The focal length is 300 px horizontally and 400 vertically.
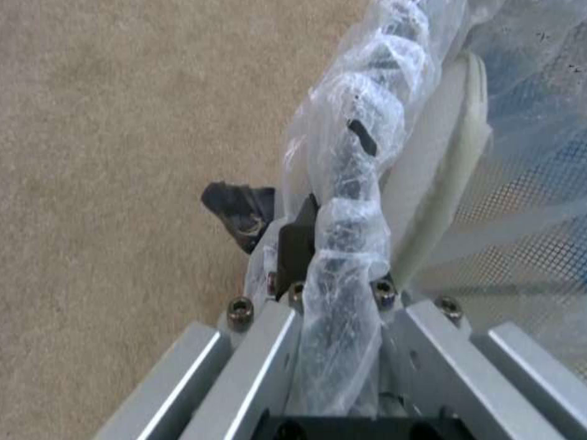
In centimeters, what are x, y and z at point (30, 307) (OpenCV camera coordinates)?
(-26.1, 6.5, 29.9)

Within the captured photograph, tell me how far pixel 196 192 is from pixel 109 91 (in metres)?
0.148

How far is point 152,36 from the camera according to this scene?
42.9 cm

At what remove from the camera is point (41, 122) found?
0.350 m

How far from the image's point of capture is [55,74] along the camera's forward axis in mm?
371

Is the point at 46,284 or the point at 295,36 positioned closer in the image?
the point at 46,284

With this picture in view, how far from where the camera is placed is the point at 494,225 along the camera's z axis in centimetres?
20.8

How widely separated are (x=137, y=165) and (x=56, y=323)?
153mm

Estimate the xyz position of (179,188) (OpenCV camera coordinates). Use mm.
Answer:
(-142, -29, 381)

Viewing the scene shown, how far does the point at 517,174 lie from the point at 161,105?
0.394m

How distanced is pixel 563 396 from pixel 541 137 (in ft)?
0.561

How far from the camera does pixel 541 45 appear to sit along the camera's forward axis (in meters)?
0.168

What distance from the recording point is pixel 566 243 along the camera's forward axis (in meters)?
0.186

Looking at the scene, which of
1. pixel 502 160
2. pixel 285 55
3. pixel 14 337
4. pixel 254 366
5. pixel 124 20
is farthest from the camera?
pixel 285 55

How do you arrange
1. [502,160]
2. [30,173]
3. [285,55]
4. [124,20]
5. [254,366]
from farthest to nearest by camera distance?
1. [285,55]
2. [124,20]
3. [30,173]
4. [502,160]
5. [254,366]

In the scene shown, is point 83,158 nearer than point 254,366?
No

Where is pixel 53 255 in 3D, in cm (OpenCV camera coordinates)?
(-25.3, 2.8, 31.7)

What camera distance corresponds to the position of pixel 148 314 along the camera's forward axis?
0.331 metres

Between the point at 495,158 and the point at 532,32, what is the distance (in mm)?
59

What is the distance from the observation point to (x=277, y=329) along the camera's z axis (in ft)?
0.270

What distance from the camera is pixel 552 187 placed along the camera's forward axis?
0.189m

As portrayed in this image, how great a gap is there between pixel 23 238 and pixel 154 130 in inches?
6.43

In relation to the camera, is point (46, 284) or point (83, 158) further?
point (83, 158)
